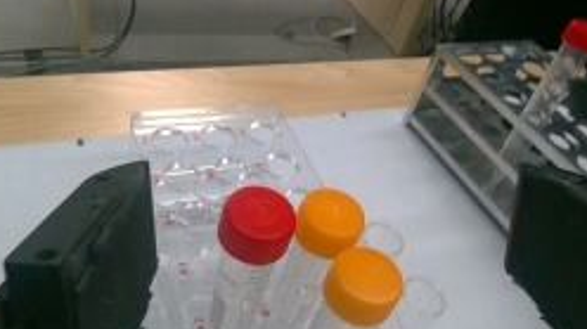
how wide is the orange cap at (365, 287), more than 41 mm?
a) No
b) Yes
a

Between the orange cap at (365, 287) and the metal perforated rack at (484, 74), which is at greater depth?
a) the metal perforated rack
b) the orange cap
a

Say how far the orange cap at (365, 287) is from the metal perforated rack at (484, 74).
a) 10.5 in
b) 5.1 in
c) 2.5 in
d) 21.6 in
a

